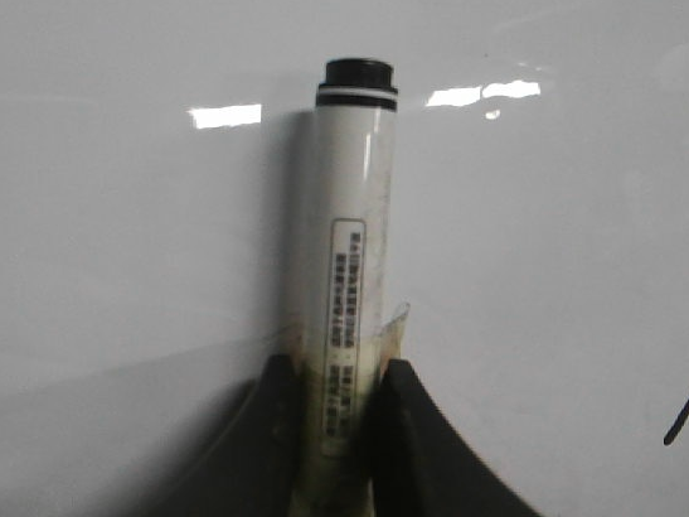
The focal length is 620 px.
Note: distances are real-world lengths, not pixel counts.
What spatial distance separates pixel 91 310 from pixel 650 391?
0.448 feet

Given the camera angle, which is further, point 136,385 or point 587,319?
point 587,319

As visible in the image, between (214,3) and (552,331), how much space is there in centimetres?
10.1

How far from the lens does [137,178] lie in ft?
0.334

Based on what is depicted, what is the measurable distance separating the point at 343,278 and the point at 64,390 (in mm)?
51

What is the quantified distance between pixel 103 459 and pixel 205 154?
5.5 cm

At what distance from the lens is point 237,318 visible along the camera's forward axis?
0.373ft

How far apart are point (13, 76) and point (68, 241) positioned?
0.086 ft

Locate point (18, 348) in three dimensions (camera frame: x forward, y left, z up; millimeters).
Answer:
(100, 52, -14)

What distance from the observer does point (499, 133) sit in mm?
128

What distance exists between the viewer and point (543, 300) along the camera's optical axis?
0.142 m

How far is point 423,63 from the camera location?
11.8cm

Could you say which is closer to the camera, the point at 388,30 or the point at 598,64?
the point at 388,30

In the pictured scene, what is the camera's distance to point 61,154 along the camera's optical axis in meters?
0.097

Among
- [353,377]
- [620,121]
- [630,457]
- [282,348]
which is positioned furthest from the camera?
[630,457]

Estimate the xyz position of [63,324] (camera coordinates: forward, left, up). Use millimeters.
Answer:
(102, 46, -11)

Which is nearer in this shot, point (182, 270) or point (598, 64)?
point (182, 270)

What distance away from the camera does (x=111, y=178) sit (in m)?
0.100

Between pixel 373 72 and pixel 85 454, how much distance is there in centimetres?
8.0

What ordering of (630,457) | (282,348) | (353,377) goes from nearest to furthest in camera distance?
(353,377)
(282,348)
(630,457)

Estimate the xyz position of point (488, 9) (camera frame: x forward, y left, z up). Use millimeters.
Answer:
(121, -28, 49)

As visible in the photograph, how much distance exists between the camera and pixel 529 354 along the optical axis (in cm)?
14.3

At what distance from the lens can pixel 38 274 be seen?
0.326 ft
